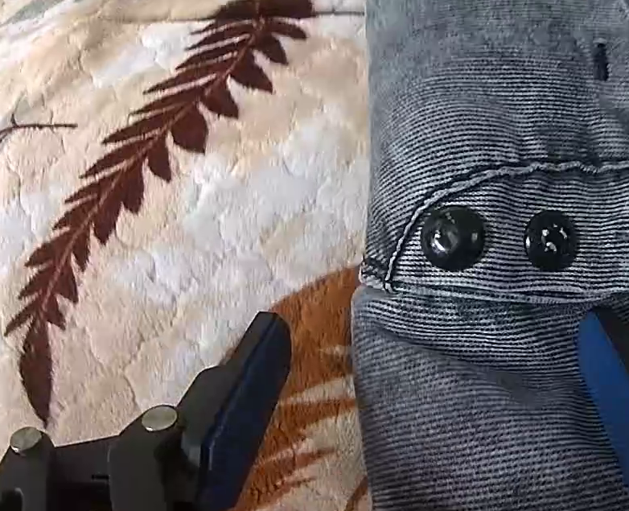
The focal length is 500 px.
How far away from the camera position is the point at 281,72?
201 millimetres

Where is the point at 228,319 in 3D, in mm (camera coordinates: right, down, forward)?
(-26, 19, 147)

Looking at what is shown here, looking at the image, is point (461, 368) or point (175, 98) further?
point (175, 98)

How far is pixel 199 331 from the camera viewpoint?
14.7 centimetres

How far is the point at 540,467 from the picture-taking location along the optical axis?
0.271 ft

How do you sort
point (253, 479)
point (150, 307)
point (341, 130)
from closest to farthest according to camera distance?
1. point (253, 479)
2. point (150, 307)
3. point (341, 130)

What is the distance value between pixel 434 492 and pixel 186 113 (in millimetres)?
165

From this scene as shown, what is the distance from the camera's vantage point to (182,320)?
14.9 centimetres

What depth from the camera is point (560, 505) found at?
0.079 meters

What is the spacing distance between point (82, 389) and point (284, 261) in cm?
7.9

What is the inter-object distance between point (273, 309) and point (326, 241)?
1.11 inches

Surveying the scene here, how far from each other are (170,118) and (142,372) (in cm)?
10.3

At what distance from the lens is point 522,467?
84mm

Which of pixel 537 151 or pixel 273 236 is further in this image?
pixel 273 236

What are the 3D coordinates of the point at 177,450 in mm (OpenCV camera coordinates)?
(-24, 33, 77)

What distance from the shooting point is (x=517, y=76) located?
0.109 metres

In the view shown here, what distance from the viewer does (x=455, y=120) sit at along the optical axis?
4.22 inches

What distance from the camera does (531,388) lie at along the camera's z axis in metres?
0.093

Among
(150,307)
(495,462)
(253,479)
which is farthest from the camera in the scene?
(150,307)

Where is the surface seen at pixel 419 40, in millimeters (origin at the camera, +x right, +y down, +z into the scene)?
(26, -57, 120)

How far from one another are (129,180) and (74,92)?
73 millimetres

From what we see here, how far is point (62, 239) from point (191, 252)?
0.178 ft

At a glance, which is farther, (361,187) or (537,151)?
(361,187)
